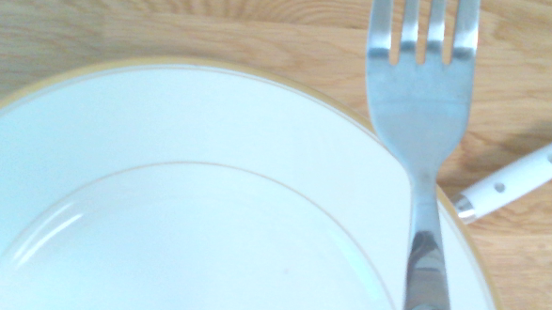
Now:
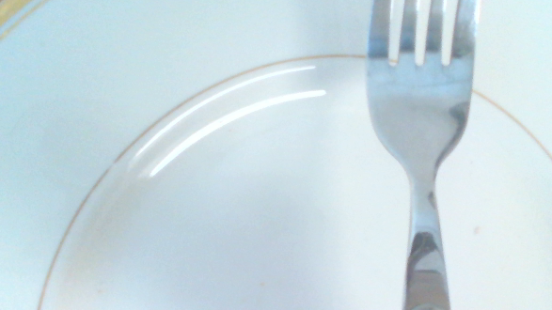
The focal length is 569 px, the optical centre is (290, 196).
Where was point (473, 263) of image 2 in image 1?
[277, 292]
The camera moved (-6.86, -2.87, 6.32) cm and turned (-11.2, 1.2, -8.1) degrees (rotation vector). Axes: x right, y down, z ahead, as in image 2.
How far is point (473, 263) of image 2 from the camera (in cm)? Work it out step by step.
Match in image 1: (277, 292)
Lens distortion: small
With the camera's turn undone = (277, 292) rotated by (11.2, -1.2, 8.1) degrees = (260, 177)
Shift in x = 260 - 473 = -213 px
Pixels from centre = 260 - 290 = -30 px
Depth = (focal length · move right - pixels from centre · move ahead) / shift = (569 · (-6.86) - (-30) · 6.32) / (-213) = (-3903.34 - (-189.6)) / (-213) = -3713.74 / (-213) = 17.4 cm
